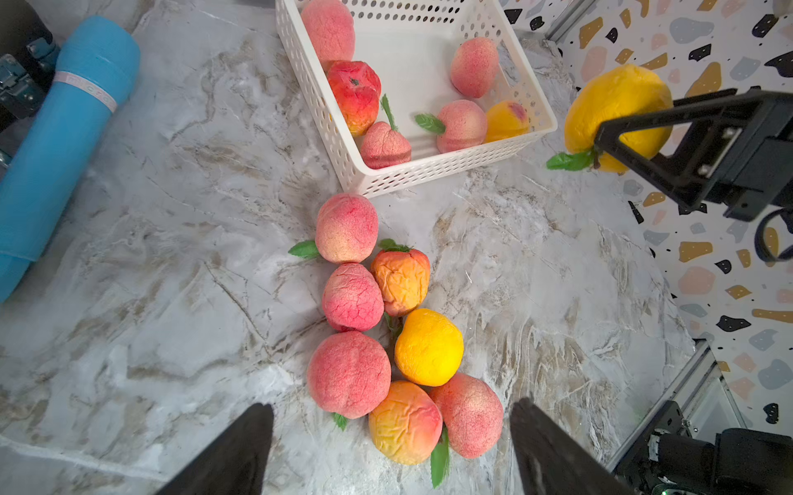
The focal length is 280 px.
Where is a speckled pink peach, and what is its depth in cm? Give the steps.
Position in the image: (353, 308)
Edges: (322, 298), (382, 296)
Span in the image = sqrt((382 - 322)**2 + (298 - 296)**2) = 60 px
Real span ~ 5.4 cm
Distance = focal length * real span / span in the image = 280 * 5.4 / 60 = 25.2 cm
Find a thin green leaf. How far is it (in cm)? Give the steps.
Position in the image: (428, 121)
Edges: (416, 116), (445, 130)
Span in the image = sqrt((445 - 416)**2 + (130 - 116)**2) = 32 px
Real span ~ 4.5 cm
Distance = focal length * real span / span in the image = 280 * 4.5 / 32 = 39.4 cm
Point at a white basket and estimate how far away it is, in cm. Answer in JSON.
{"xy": [409, 35], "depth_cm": 44.3}
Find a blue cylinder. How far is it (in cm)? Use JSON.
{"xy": [97, 64], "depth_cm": 23.0}
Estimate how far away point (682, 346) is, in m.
0.55
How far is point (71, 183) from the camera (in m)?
0.22
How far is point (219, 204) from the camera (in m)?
0.28
